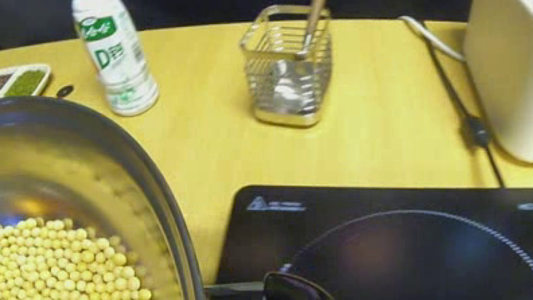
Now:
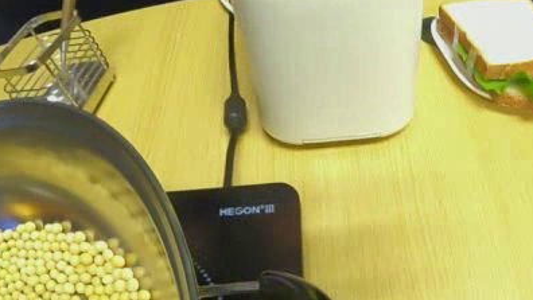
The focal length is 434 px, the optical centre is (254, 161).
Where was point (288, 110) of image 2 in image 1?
[529, 134]
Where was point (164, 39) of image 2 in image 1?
[367, 52]
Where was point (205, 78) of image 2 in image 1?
[425, 94]
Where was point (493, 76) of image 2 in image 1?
out of view
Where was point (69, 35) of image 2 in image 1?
[314, 32]
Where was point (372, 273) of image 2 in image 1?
out of view
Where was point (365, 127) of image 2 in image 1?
out of view
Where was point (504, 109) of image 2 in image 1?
out of view
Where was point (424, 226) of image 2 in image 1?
out of view
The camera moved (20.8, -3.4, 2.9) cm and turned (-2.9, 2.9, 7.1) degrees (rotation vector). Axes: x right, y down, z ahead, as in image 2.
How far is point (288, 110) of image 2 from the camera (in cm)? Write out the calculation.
Match in image 1: (529, 134)
Lens distortion: too large to triangulate
Estimated depth ≈ 30.4 cm
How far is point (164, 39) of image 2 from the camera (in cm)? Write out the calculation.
Match in image 1: (367, 52)
Lens distortion: too large to triangulate
Estimated depth ≈ 49.9 cm
